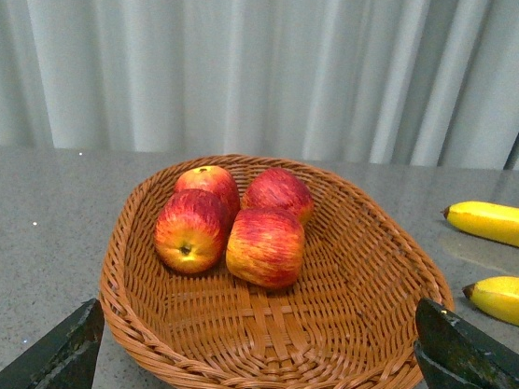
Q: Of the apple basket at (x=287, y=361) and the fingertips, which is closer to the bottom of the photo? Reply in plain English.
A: The apple basket at (x=287, y=361) is closer to the bottom edge than the fingertips.
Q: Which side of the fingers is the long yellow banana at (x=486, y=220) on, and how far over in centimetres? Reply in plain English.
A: I need to move sideways to line up with the long yellow banana at (x=486, y=220), and the move is 30.0 centimetres to the right.
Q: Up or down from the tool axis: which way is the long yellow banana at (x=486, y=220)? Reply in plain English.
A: In the gripper's frame, the vertical direction toward the long yellow banana at (x=486, y=220) is down.
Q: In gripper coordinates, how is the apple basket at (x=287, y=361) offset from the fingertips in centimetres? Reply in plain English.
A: Relative to the jaws and in their own frame, the apple basket is 3.8 centimetres to the right, 13.9 centimetres down and 9.8 centimetres forward.
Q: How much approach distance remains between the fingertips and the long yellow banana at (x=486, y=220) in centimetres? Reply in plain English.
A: Along the tool axis, the long yellow banana at (x=486, y=220) sits beyond the tool tip by 29.5 centimetres.
